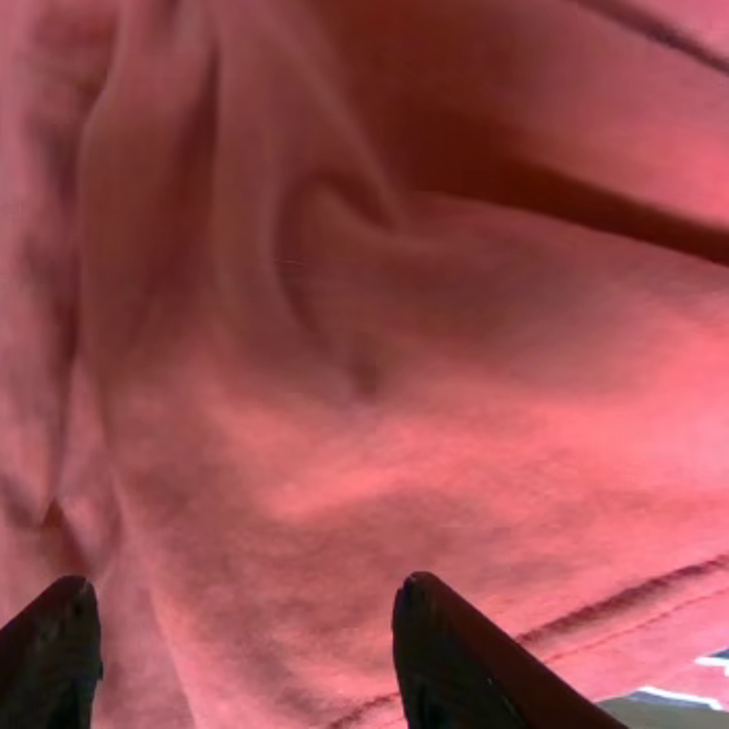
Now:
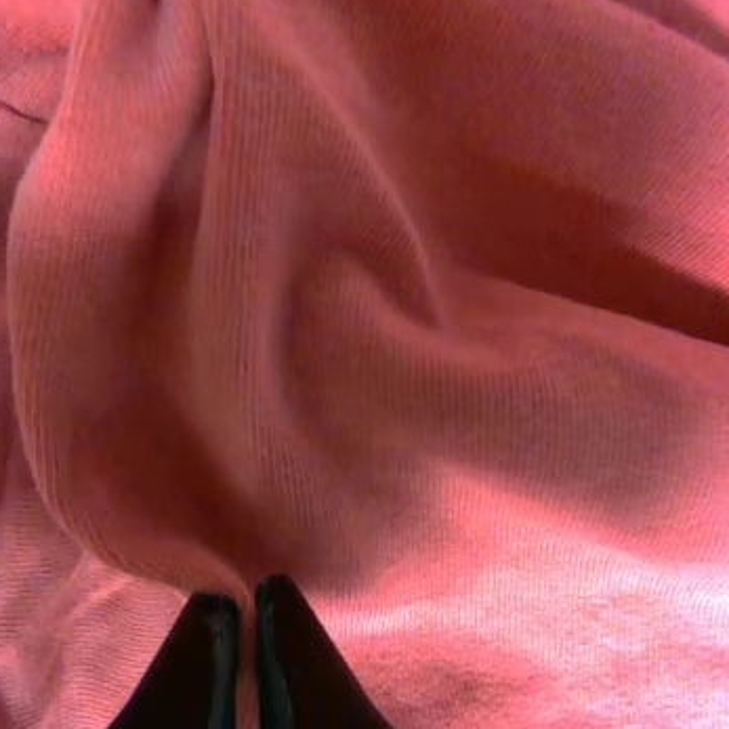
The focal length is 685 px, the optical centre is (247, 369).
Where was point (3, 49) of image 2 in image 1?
[65, 39]
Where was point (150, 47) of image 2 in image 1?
[173, 33]
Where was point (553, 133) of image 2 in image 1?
[481, 85]
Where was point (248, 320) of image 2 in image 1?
[255, 237]
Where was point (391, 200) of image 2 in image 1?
[359, 141]
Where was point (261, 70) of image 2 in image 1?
[256, 47]
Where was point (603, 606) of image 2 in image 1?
[543, 456]
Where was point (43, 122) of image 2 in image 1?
[93, 95]
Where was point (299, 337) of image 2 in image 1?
[294, 249]
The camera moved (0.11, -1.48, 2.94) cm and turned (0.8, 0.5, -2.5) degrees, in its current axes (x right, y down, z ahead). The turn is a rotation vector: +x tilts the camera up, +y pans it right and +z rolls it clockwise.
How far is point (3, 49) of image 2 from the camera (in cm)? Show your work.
Match in image 1: (65, 39)
Lens distortion: small
Corrected for the turn = (65, 39) rotated by (-0.8, -0.5, 2.5) degrees = (74, 42)
Parallax in x = 74 - 3 = 71 px
Pixels from centre = 74 - 247 = -173 px
Depth = (focal length · move right - pixels from centre · move ahead) / parallax = (685 · 0.11 - (-173) · 2.94) / 71 = (75.35 - (-508.62)) / 71 = 583.97 / 71 = 8.2 cm
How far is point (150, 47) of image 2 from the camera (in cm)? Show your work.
Match in image 1: (173, 33)
Lens distortion: small
Corrected for the turn = (173, 33) rotated by (-0.8, -0.5, 2.5) degrees = (182, 41)
Parallax in x = 182 - 150 = 32 px
Pixels from centre = 182 - 247 = -65 px
Depth = (focal length · move right - pixels from centre · move ahead) / parallax = (685 · 0.11 - (-65) · 2.94) / 32 = (75.35 - (-191.1)) / 32 = 266.45 / 32 = 8.3 cm
